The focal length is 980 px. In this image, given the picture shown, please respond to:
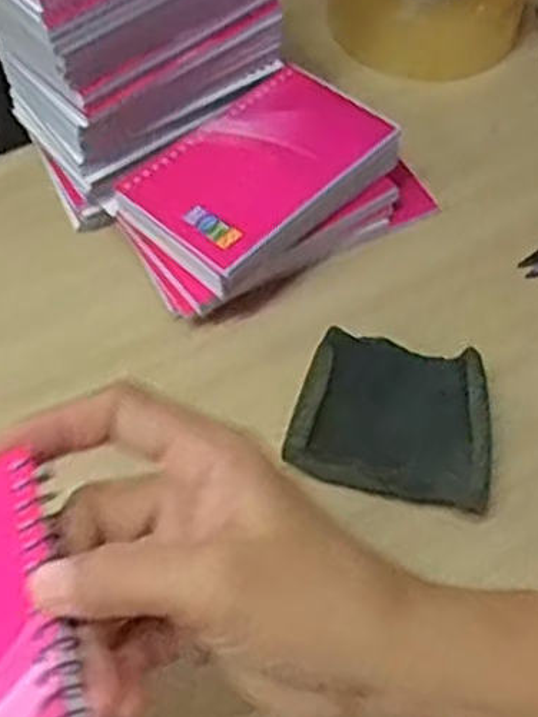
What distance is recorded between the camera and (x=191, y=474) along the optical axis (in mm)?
297

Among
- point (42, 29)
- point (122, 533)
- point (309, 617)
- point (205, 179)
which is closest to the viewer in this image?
point (309, 617)

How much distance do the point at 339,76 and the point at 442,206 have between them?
140 millimetres

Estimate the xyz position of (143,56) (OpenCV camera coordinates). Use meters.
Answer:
(-0.064, -0.153, 0.488)

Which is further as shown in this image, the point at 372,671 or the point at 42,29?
the point at 42,29

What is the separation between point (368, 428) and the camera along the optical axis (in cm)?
45.1

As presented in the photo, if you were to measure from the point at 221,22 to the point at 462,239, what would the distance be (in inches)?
6.99

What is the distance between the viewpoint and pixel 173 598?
10.61 inches

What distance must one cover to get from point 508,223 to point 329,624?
0.336 m

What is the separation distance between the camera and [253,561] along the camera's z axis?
268mm

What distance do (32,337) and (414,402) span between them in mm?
210

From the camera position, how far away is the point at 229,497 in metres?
0.288

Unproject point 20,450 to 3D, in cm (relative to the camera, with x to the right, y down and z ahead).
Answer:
(-7.5, 2.7, 30.8)

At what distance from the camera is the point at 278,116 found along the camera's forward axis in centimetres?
52.0

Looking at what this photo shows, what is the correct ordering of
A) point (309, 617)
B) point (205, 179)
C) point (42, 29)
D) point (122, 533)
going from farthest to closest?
point (205, 179) → point (42, 29) → point (122, 533) → point (309, 617)

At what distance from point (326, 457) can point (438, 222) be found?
16.7 cm

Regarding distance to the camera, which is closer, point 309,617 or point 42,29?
point 309,617

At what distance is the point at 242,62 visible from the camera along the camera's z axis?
530 mm

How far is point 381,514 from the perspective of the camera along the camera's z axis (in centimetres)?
44.6

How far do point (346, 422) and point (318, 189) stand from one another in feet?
0.385

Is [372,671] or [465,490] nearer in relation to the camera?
[372,671]

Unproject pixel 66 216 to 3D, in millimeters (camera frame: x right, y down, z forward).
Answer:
(-115, -81, 562)

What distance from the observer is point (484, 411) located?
0.450 m
